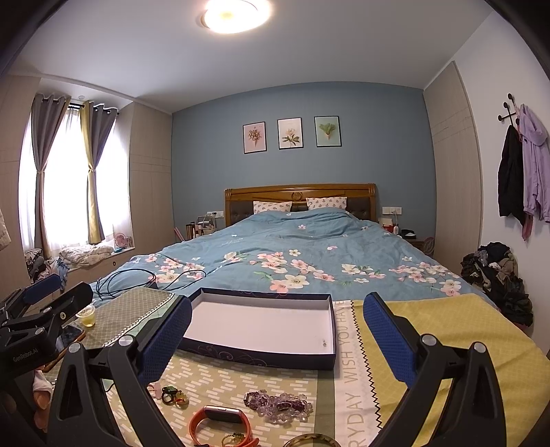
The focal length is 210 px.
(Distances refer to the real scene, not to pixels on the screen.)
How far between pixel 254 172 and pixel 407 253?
2.030 meters

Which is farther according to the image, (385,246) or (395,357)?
(385,246)

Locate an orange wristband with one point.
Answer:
(220,423)

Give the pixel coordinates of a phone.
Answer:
[68,335]

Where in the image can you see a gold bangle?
(309, 440)

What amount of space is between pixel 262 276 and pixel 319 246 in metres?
0.662

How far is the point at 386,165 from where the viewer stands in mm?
2151

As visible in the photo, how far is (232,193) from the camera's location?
2585 millimetres

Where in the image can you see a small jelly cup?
[86,314]

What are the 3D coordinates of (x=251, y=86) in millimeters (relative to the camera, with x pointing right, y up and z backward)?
(-323, 1981, -2238)

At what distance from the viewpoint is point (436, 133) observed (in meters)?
1.763

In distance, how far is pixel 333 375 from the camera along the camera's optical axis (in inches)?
9.35

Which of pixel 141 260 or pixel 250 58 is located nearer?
pixel 141 260

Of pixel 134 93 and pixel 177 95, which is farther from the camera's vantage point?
pixel 177 95

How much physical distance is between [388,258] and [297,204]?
147.8cm

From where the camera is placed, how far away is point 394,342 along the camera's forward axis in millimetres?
72

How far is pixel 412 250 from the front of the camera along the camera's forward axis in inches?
41.39

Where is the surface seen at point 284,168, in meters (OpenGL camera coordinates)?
(0.100, 0.833, -2.442)

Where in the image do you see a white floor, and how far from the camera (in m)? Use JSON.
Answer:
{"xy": [261, 326], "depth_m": 0.369}

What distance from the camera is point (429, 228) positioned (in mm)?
2150

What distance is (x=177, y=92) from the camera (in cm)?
203.1

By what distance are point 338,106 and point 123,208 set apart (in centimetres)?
294.9
